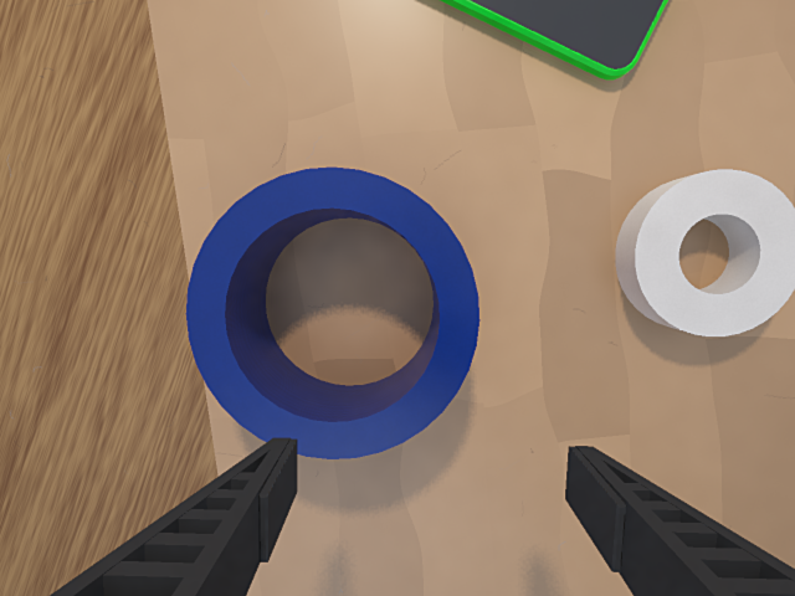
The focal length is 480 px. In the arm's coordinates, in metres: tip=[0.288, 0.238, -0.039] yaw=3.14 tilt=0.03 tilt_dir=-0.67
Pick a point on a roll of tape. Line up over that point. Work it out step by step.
Roll of tape: pixel (255, 353)
Going straight down, the gripper lands at: (427, 418)
Error right in the image: about -0.067 m
Error up in the image: about 0.018 m
Image right, in the arm's axes = (cos(yaw), sin(yaw)) = (cos(3.14), sin(3.14)) = (-1.000, 0.002)
Image up, in the arm's axes = (-sin(yaw), cos(yaw)) = (-0.002, -1.000)
Move = error right * image right + error up * image up = -0.067 * (-1.000, 0.002) + 0.018 * (-0.002, -1.000) = (0.067, -0.018) m
Goal = tip + move = (0.288, 0.238) + (0.067, -0.018) = (0.355, 0.220) m
Length of the move = sqrt(0.067^2 + (-0.018)^2) = 0.069 m
Lined up before moving (within 0.02 m)? 0.069 >= 0.02, so no
